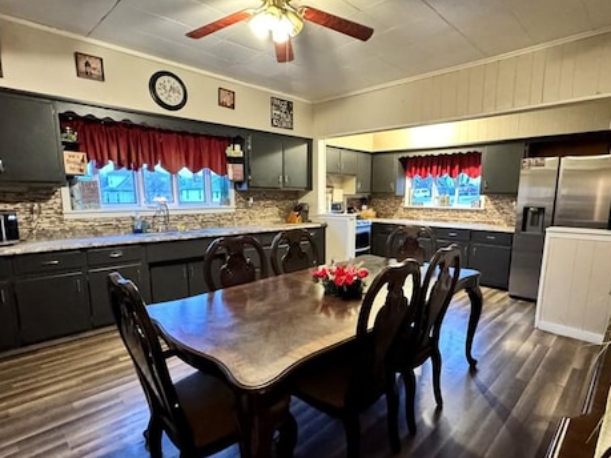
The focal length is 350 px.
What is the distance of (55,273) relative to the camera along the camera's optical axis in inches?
118

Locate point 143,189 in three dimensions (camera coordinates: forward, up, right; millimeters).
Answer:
(4027, 417, -1766)

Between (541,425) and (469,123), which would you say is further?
(469,123)

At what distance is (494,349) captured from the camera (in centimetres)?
278

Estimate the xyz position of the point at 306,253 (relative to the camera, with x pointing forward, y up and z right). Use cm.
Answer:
(285, -21, 3)

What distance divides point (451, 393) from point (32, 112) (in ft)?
12.8

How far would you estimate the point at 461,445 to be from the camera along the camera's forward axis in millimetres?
1710

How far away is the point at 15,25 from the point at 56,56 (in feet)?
0.95

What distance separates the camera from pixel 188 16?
9.26 feet

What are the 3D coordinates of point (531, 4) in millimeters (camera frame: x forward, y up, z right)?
(2367, 1536, 1570)

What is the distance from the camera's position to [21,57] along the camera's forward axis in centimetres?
305

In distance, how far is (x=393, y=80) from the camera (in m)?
3.99

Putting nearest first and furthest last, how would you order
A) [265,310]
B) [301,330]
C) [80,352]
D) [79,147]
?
[301,330], [265,310], [80,352], [79,147]

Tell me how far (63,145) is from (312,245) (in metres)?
2.41

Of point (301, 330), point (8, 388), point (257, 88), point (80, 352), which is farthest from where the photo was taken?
point (257, 88)

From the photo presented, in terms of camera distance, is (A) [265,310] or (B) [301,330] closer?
(B) [301,330]

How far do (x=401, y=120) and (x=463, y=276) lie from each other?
89.9 inches

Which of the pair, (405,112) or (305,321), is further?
(405,112)

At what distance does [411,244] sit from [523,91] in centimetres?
172

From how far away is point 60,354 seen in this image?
2868 millimetres

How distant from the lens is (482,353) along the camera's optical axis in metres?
2.72

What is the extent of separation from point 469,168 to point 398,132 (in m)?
1.39

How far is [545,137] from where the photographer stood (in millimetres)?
4278
